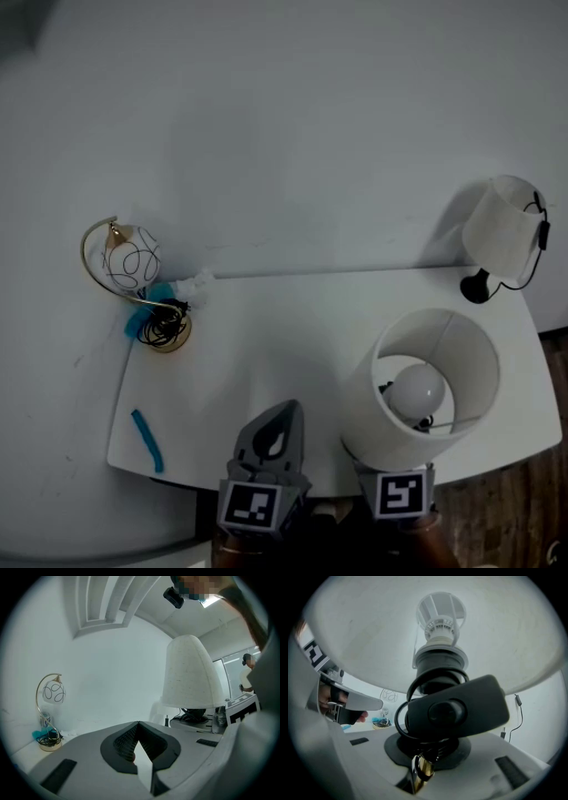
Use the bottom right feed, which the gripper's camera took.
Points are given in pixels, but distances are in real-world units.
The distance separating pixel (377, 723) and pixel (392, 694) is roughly 31.0 centimeters.
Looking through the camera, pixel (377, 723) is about 45.3 centimeters away.
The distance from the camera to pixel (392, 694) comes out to 49.0 centimeters.
